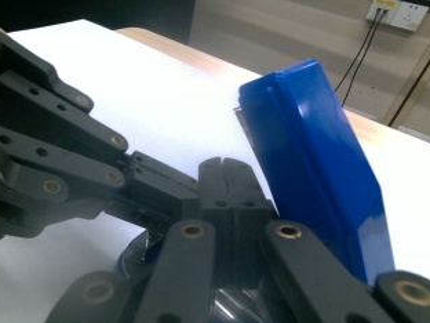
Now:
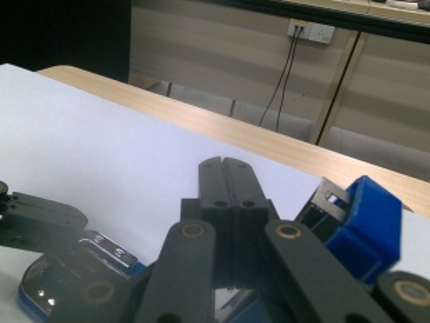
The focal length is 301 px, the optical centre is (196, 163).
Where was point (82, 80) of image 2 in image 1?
[157, 44]
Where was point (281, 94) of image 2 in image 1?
[349, 84]
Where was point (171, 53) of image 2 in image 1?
[233, 29]
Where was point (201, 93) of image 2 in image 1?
hidden
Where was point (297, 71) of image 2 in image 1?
[370, 61]
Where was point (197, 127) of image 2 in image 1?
hidden
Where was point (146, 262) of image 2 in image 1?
hidden
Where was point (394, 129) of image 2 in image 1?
out of view
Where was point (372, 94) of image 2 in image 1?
out of view
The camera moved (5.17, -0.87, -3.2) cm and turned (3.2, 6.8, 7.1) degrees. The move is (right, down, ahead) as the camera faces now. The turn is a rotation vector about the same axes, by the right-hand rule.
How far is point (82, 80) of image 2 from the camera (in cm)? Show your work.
Same point in image 1: (157, 44)
Lens distortion: small
With the camera's turn undone = (157, 44) rotated by (-3.2, -6.8, -7.1) degrees = (108, 68)
Disparity in x = 108 - 82 = 26 px
Pixels from centre = 108 - 196 = -88 px
Depth = (focal length * move right - pixels from centre * move ahead) / disparity = (301 * 5.17 - (-88) * (-3.2)) / 26 = (1556.17 - 281.6) / 26 = 1274.57 / 26 = 49.0 cm
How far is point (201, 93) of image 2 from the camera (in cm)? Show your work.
Same point in image 1: hidden, so can't triangulate
Depth: about 152.0 cm
